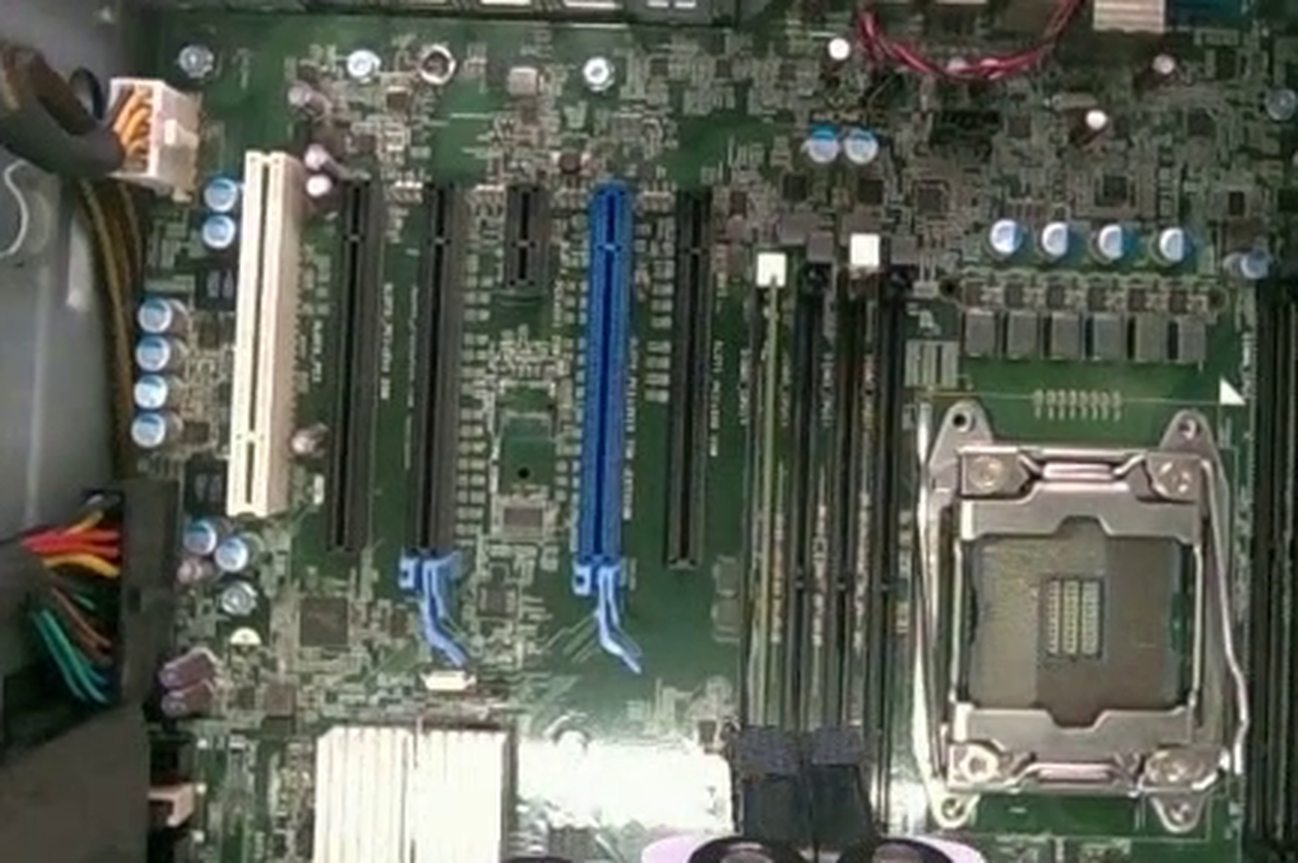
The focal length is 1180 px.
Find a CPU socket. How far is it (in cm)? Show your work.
Position in the image: (1077, 669)
Opposite edges: (1075, 791), (1088, 447)
Size in pixels = √((1088 - 1075)² + (791 - 447)²) = 344 px
Physical size ≈ 8.3 cm
Depth = focal length · physical size / size in pixels = 1180 · 8.3 / 344 = 28.5 cm
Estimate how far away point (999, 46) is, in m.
0.296
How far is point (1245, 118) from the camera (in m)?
0.297
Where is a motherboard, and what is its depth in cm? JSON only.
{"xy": [631, 394], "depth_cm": 29.2}
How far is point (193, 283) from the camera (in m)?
0.291
